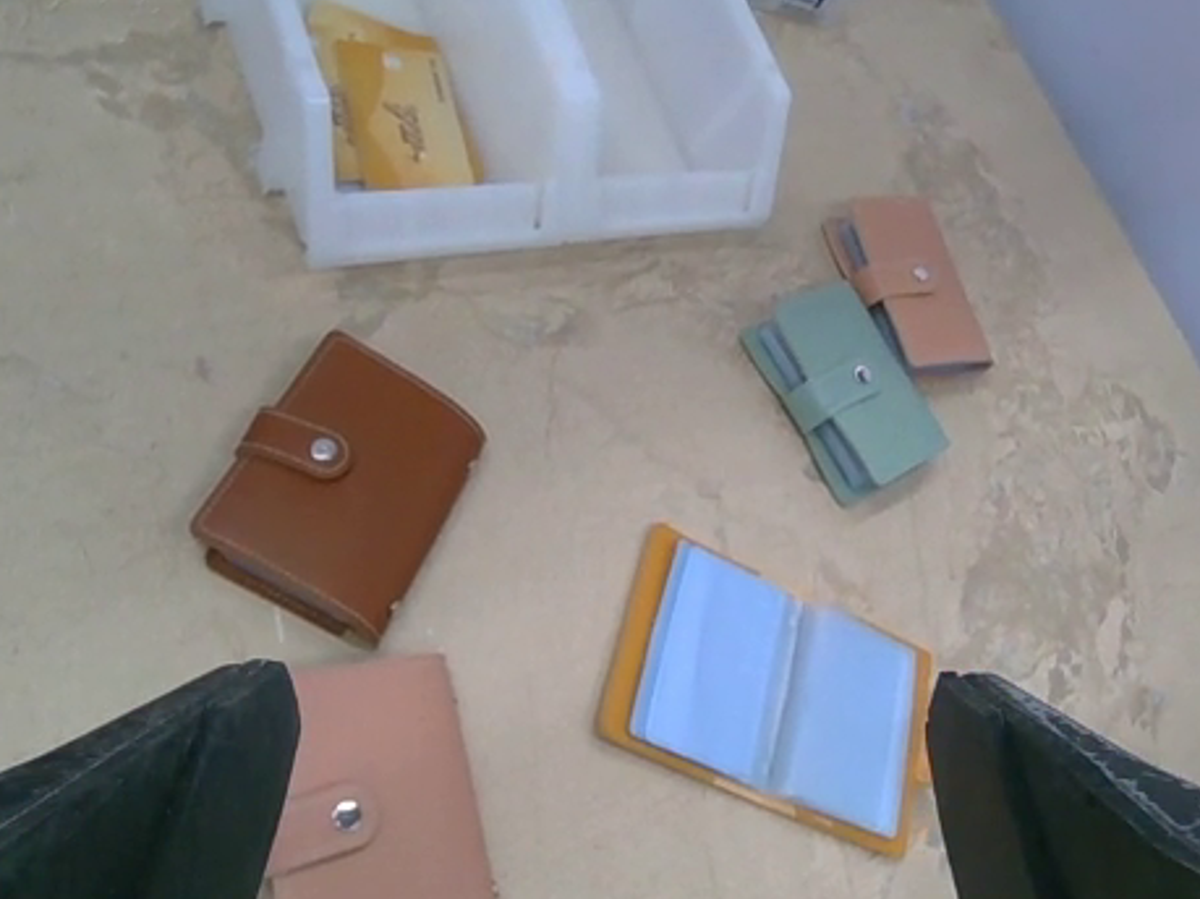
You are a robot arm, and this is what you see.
Q: Looking at the brown wallet at (315, 523), how wide is it?
[A] 0.080 meters
[B] 0.169 meters
A: [A]
Q: Which is the far one, the brown wallet at (315, 523) or the green wallet at (832, 367)?
[A] the brown wallet
[B] the green wallet
A: [B]
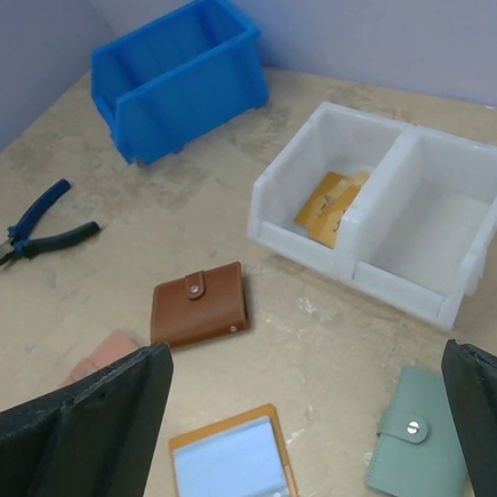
Q: Which is the far one, the green wallet at (417, 466) or the brown wallet at (199, 312)?
[A] the brown wallet
[B] the green wallet
A: [A]
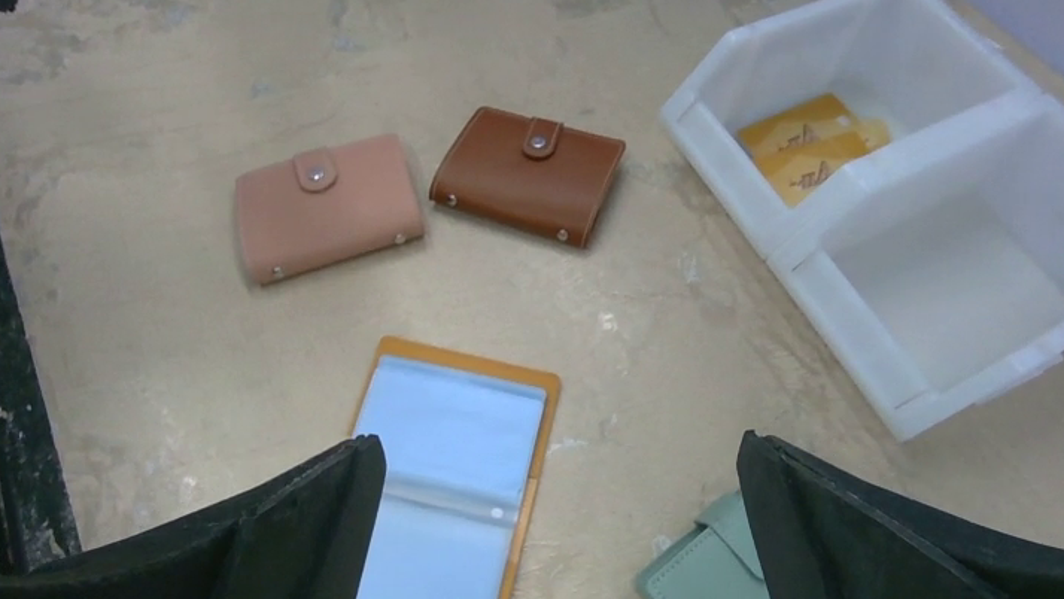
Q: Which is the far one, the green wallet at (701, 583) or the brown wallet at (525, 173)?
[A] the green wallet
[B] the brown wallet
A: [B]
